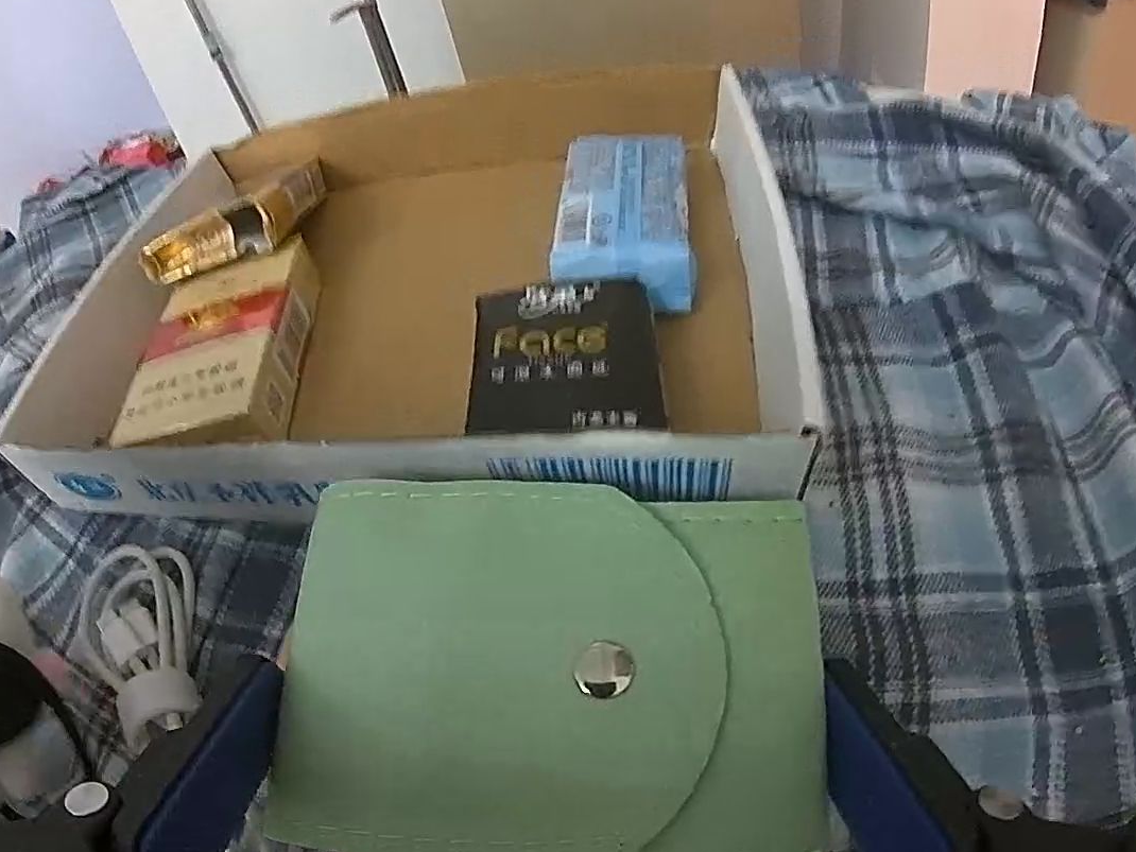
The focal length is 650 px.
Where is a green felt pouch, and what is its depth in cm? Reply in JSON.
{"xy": [476, 674], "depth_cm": 10.4}
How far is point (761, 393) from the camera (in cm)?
16.4
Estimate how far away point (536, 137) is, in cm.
24.6
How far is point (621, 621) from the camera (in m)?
0.11
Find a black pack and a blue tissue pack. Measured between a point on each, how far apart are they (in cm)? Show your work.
Black pack: pixel (565, 364), depth ≈ 15.6 cm
Blue tissue pack: pixel (625, 218), depth ≈ 18.2 cm
Gap in the image plane ≈ 5.4 cm
Depth gap = 18.2 − 15.6 = 2.6 cm
Total distance = √(gap in the image plane² + depth gap²) = √(5.4² + 2.6²) = 6.0 cm
